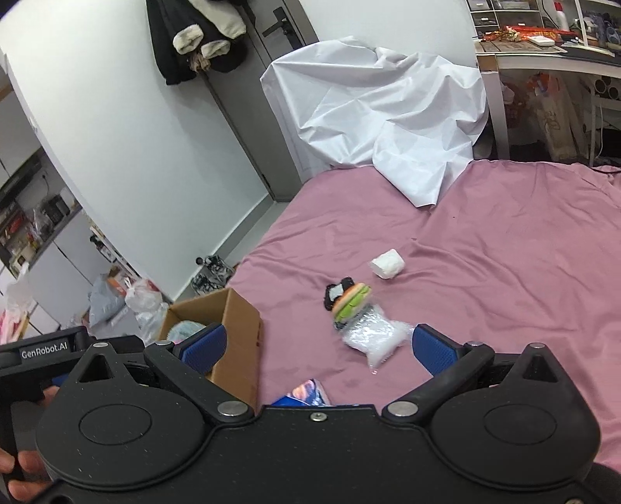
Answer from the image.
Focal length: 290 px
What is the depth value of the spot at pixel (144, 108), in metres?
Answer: 1.101 m.
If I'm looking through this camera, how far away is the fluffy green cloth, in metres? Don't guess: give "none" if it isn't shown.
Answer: none
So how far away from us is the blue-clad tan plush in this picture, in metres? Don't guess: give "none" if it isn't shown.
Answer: none
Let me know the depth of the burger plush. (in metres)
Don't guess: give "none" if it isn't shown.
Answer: 0.353 m.
